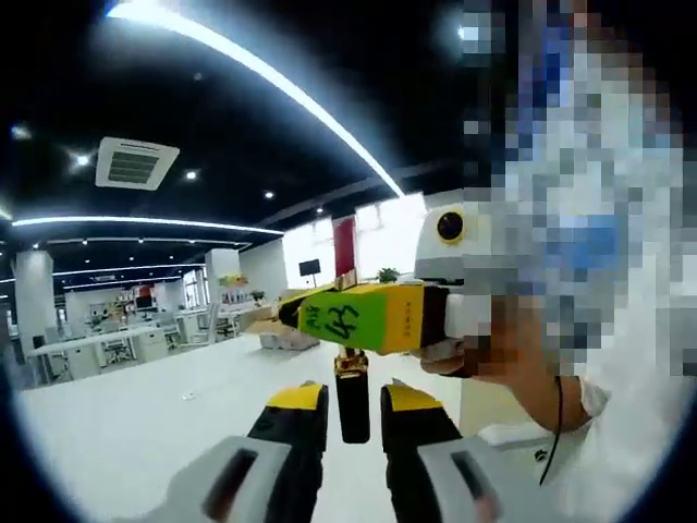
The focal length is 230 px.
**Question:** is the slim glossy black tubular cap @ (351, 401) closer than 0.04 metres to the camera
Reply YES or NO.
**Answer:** NO

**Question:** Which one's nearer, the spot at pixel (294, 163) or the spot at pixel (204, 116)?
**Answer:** the spot at pixel (204, 116)

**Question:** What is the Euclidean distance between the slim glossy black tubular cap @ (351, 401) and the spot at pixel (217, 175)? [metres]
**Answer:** approximately 3.88 metres

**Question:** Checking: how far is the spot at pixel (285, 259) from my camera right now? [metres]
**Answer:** approximately 6.11 metres

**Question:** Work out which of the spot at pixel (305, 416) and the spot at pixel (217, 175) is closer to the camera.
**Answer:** the spot at pixel (305, 416)

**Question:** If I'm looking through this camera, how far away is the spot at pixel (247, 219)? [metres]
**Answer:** approximately 5.04 metres

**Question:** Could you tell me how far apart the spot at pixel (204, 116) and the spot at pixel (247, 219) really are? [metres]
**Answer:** approximately 3.55 metres

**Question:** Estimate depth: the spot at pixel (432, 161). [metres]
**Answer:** approximately 3.71 metres

